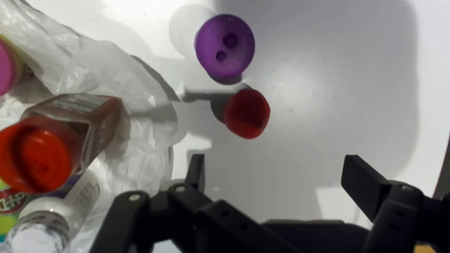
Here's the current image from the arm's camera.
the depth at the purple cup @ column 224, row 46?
Somewhere near 188 millimetres.

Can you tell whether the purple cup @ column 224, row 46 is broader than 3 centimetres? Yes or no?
yes

